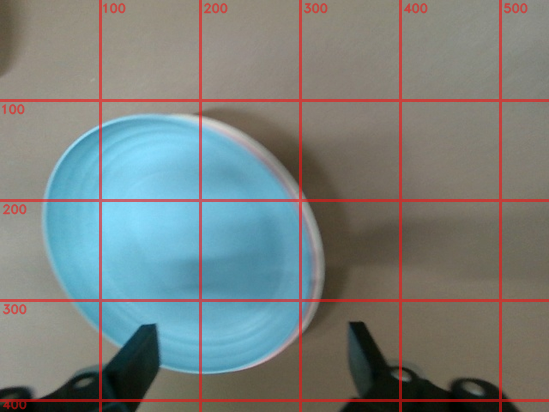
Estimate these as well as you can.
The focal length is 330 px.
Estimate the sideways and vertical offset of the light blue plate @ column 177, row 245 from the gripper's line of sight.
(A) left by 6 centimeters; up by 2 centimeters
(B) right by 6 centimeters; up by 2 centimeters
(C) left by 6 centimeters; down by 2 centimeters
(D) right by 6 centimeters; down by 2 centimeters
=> A
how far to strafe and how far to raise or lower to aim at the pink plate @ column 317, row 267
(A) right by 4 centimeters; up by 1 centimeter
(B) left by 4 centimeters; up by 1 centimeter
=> A
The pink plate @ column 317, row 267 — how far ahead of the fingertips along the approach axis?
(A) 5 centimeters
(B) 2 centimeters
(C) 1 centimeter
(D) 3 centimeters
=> A
